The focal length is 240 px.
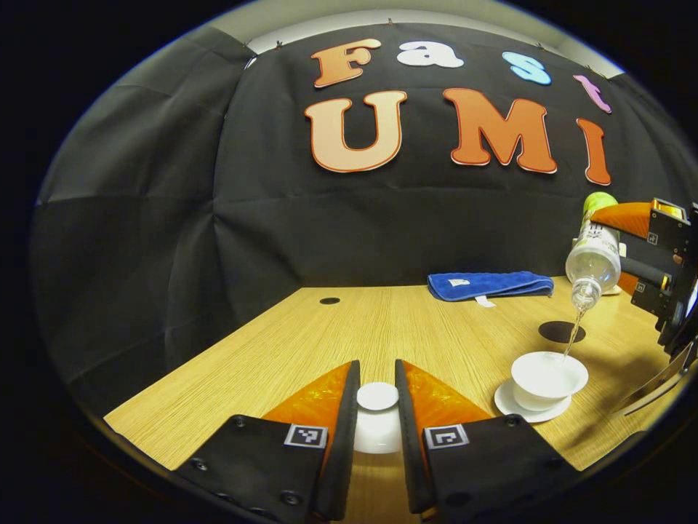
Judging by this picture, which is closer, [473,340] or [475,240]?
[473,340]

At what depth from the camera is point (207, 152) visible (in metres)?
0.56

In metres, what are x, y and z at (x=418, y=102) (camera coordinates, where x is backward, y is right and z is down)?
(-0.528, 0.191, -0.553)

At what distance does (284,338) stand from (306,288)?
36.2 centimetres

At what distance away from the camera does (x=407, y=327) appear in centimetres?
44.5

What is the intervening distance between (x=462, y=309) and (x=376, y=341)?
247 millimetres

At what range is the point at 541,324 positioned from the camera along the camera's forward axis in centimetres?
33.3

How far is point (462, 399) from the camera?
8.2 cm

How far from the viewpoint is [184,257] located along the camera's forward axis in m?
0.54

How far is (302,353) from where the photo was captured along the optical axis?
1.178ft

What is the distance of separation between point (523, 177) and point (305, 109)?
29.00 inches

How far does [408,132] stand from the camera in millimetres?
568

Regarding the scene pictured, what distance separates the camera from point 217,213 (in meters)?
0.65

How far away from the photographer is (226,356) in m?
0.33

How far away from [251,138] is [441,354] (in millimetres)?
834

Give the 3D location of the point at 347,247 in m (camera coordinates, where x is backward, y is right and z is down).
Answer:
(-0.709, -0.004, -0.049)

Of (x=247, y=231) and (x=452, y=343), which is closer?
(x=452, y=343)

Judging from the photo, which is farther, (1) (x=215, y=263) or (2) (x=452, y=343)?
(1) (x=215, y=263)

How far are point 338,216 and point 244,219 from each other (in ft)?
0.99

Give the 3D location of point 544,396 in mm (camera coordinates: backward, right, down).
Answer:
(-113, 165, 134)

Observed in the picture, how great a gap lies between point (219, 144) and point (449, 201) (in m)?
0.77
